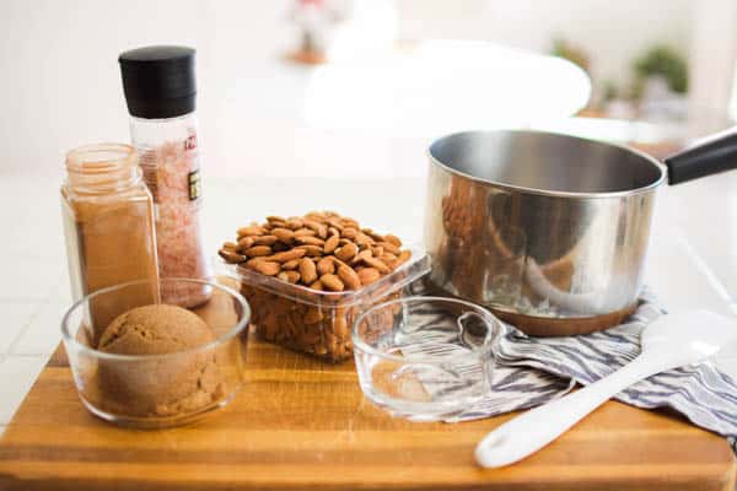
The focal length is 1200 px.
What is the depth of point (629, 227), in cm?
81.5
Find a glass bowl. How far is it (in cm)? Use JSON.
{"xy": [157, 372], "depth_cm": 71.2}
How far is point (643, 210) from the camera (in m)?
0.817
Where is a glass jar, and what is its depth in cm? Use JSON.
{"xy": [108, 227], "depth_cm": 77.1}
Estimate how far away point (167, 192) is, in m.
0.826
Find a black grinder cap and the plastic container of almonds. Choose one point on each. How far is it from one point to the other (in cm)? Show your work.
Black grinder cap: at (159, 81), depth: about 78.8 cm
Plastic container of almonds: at (317, 308), depth: about 78.8 cm
Gap across the image: about 18.2 cm
Depth gap = 78.8 - 78.8 = 0.0 cm
Total distance = sqrt(gap across the image^2 + depth gap^2) = sqrt(18.2^2 + 0.0^2) = 18.2 cm
